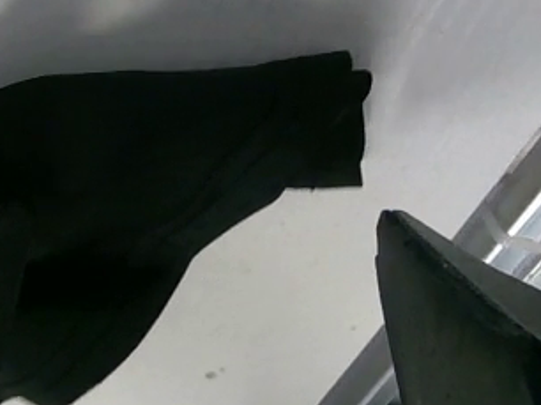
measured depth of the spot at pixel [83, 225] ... 6.7 in
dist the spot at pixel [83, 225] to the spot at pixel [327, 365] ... 4.6 in
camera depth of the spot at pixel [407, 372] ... 5.1 in
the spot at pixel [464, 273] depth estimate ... 4.2 in
